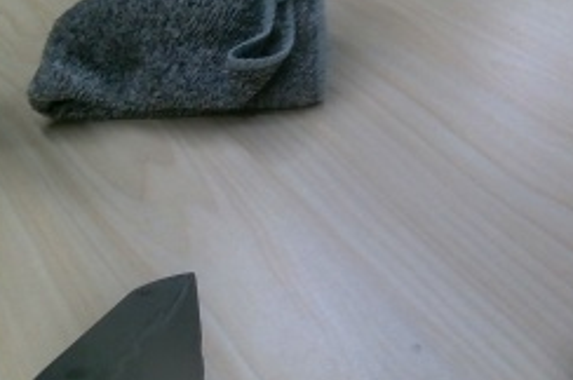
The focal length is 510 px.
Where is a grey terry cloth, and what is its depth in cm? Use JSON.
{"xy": [158, 52], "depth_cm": 23.1}
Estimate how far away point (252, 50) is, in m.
0.227
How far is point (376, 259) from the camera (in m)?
0.203
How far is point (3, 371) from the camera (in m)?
0.187
